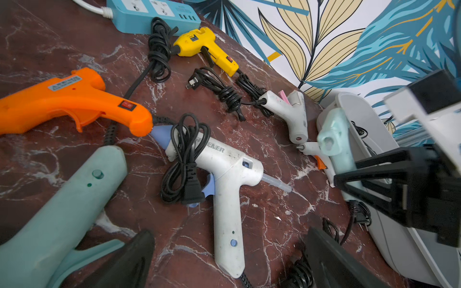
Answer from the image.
> Which of the orange glue gun near (74,96) or the white glue gun near (236,170) would a wiper moving downward from the image's top border reach sooner?
a. the white glue gun
b. the orange glue gun
b
> If the robot visits the orange glue gun near (74,96) first and then the white glue gun near (236,170), which way does it travel between them, left or right?
a. right
b. left
a
> With left and right reversed by mistake, which of the orange glue gun near (74,96) or the white glue gun near (236,170) would be picked as 'the one on the left'?
a. the white glue gun
b. the orange glue gun
a
